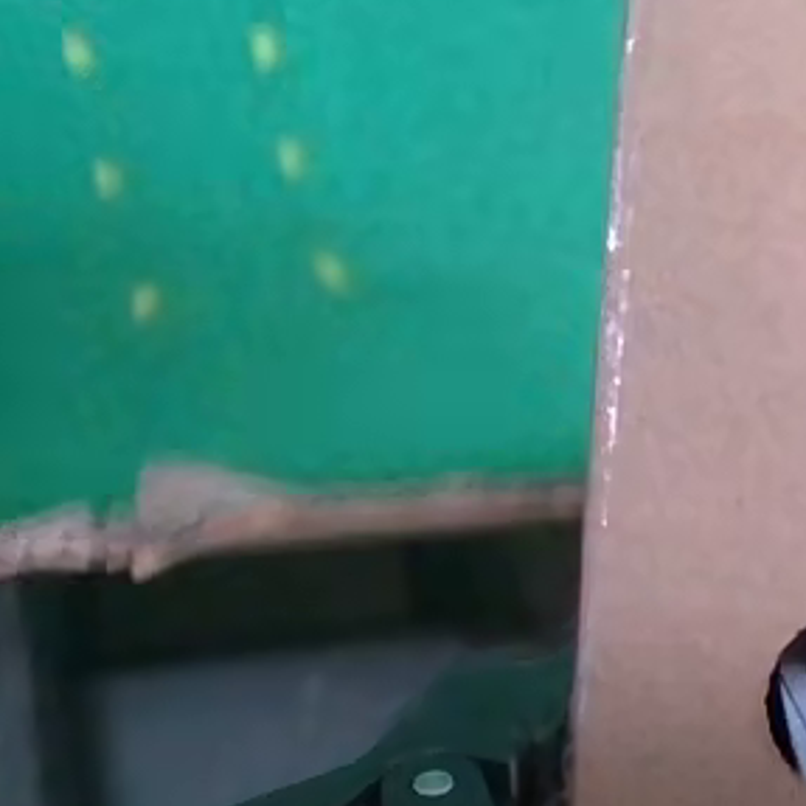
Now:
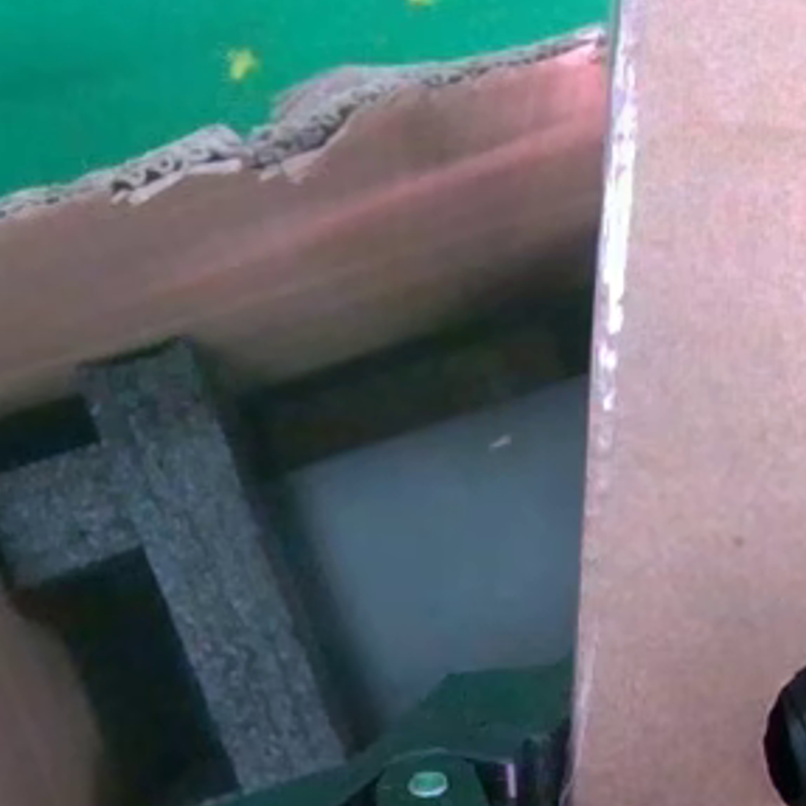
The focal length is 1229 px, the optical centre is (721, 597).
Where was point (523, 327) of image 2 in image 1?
[363, 579]
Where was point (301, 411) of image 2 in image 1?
[123, 616]
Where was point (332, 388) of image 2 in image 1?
[159, 600]
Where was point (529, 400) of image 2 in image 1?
[351, 650]
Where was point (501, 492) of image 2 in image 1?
[302, 732]
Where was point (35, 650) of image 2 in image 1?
out of view
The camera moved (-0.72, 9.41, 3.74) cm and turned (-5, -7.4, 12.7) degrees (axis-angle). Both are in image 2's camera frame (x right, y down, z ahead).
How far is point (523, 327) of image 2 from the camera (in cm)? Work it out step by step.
Match in image 1: (363, 579)
Lens distortion: small
With the camera's turn undone = (363, 579) rotated by (5, 7.4, -12.7) degrees = (521, 534)
Shift in y = 534 - 327 = 207 px
Pixels from centre = 534 - 597 = -63 px
Depth = (focal length × move down - pixels from centre × move ahead) / shift = (1229 × 9.41 - (-63) × 3.74) / 207 = (11564.89 - (-235.62)) / 207 = 11800.51 / 207 = 57.0 cm
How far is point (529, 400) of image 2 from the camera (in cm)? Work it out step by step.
Match in image 1: (351, 650)
Lens distortion: small
With the camera's turn undone = (351, 650) rotated by (5, 7.4, -12.7) degrees = (526, 604)
Shift in y = 604 - 400 = 204 px
Pixels from centre = 604 - 597 = 7 px
Depth = (focal length × move down - pixels from centre × move ahead) / shift = (1229 × 9.41 - 7 × 3.74) / 204 = (11564.89 - 26.18) / 204 = 11538.71 / 204 = 56.6 cm
